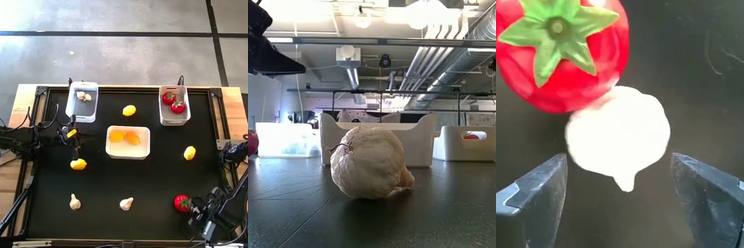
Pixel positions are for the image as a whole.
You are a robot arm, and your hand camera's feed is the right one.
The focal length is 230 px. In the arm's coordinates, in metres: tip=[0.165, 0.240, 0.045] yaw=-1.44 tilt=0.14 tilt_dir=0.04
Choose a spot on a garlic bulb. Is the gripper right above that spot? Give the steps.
Garlic bulb: at (617, 134)
Going straight down, the gripper lands at: (621, 157)
Gap right in the image ≈ -0.003 m
Gap up in the image ≈ 0.011 m
Image right, in the arm's axes = (cos(yaw), sin(yaw)) = (cos(-1.44), sin(-1.44)) = (0.130, -0.991)
Image up, in the arm's axes = (-sin(yaw), cos(yaw)) = (0.991, 0.130)
Move = gap right * image right + gap up * image up = -0.003 * (0.130, -0.991) + 0.011 * (0.991, 0.130) = (0.011, 0.004) m
New position = tip + move = (0.165, 0.240) + (0.011, 0.004) = (0.176, 0.244) m
Length of the move = sqrt(0.011^2 + 0.004^2) = 0.012 m
Lined up (within 0.02 m)? 0.012 < 0.02, so yes
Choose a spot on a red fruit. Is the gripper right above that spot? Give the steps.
Red fruit: at (558, 51)
Going straight down, the gripper lands at: (621, 157)
Gap right in the image ≈ -0.029 m
Gap up in the image ≈ 0.050 m
Image right, in the arm's axes = (cos(yaw), sin(yaw)) = (cos(-1.44), sin(-1.44)) = (0.130, -0.991)
Image up, in the arm's axes = (-sin(yaw), cos(yaw)) = (0.991, 0.130)
Move = gap right * image right + gap up * image up = -0.029 * (0.130, -0.991) + 0.050 * (0.991, 0.130) = (0.046, 0.035) m
New position = tip + move = (0.165, 0.240) + (0.046, 0.035) = (0.211, 0.275) m
Length of the move = sqrt(0.046^2 + 0.035^2) = 0.058 m
Lined up (within 0.02 m)? 0.058 >= 0.02, so no
